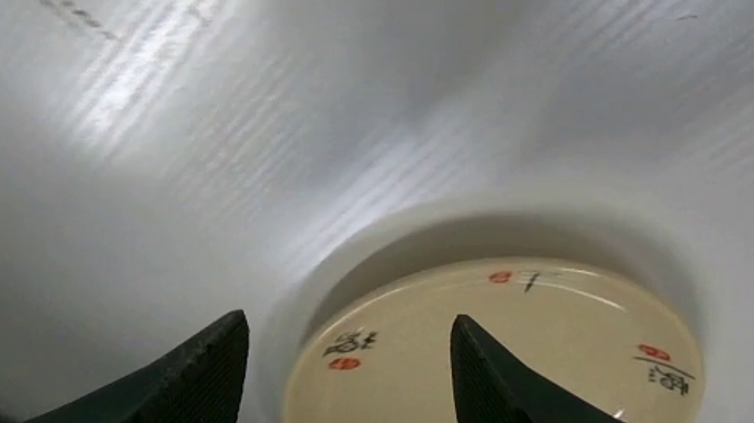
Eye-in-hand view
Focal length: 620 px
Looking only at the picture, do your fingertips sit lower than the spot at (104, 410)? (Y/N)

N

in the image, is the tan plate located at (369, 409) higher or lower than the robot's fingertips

lower

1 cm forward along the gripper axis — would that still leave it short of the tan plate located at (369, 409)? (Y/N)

Y

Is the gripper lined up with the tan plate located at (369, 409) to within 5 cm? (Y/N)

N

